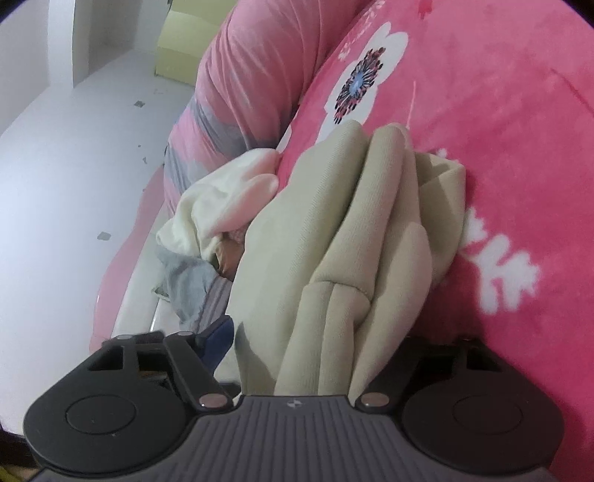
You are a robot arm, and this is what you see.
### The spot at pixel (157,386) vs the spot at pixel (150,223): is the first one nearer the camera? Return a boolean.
true

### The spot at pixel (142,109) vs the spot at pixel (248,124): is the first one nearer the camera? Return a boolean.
false

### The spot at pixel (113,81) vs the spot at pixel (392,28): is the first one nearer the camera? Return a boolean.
false

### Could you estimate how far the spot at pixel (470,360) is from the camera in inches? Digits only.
2.8

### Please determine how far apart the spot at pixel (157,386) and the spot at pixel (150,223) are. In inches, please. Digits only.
65.6

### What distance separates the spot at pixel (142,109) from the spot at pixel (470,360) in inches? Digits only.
97.7

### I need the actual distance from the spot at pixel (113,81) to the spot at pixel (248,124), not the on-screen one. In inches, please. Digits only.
87.2

